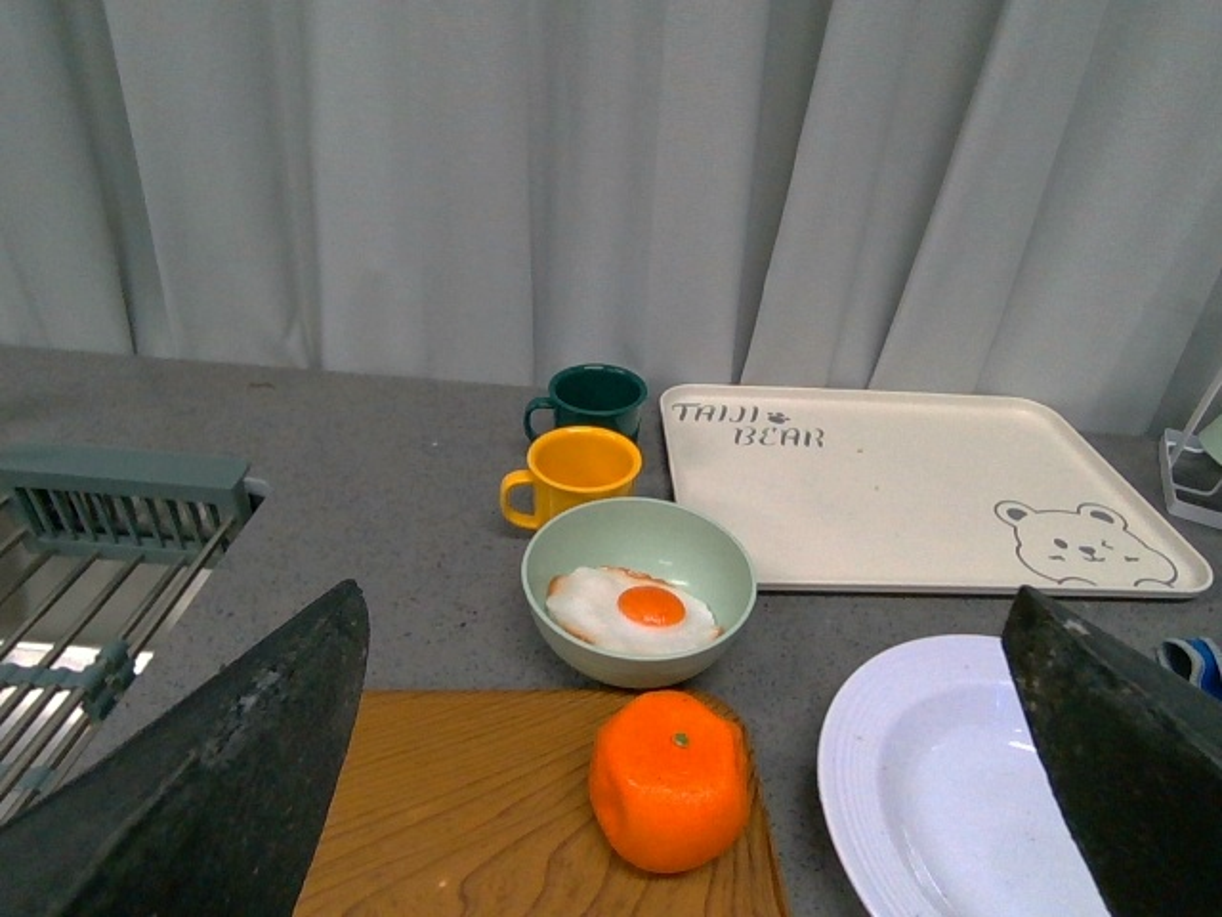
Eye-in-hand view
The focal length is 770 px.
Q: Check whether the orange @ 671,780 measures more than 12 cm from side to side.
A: No
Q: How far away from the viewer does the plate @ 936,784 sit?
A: ~39.0 cm
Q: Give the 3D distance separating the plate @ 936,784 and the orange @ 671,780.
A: ~16.5 cm
